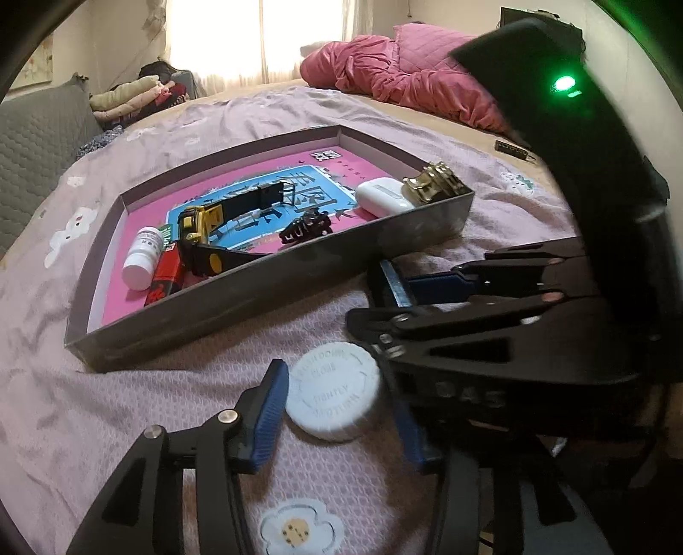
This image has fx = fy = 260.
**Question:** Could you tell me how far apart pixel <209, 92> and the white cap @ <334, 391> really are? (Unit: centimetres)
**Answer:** About 292.4 cm, straight-line.

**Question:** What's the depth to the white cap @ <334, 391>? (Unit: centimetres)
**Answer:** It's about 10.1 cm away.

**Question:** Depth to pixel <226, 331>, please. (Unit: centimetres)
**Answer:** It's 14.2 cm away.

